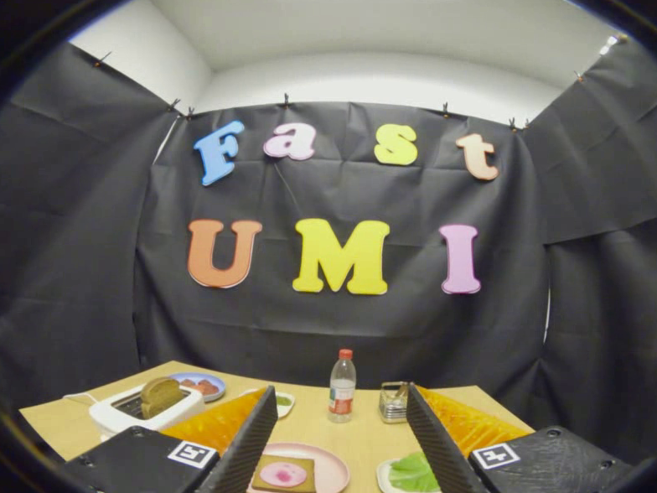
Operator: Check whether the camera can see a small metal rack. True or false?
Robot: True
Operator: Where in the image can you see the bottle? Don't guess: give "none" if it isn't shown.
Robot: x=341, y=386
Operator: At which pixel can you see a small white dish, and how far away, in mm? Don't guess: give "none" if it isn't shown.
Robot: x=284, y=402, 610 mm
